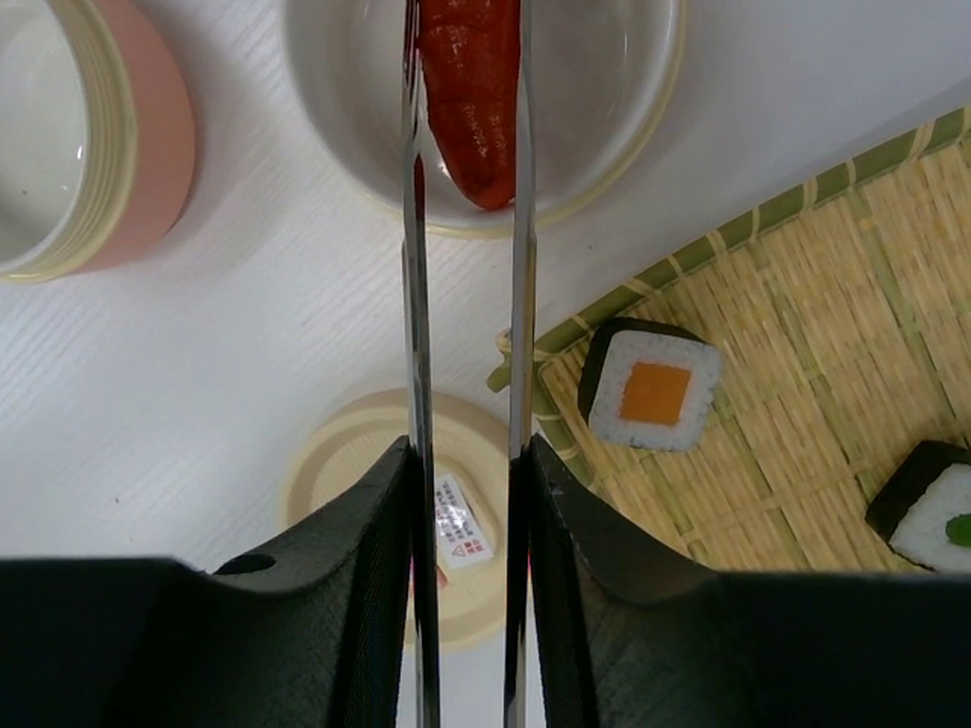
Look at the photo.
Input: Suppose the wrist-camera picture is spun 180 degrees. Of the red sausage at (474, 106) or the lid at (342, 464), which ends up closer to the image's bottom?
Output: the red sausage
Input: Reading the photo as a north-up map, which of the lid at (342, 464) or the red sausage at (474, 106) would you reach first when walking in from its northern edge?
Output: the red sausage
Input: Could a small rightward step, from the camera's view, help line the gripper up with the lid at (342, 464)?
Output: no
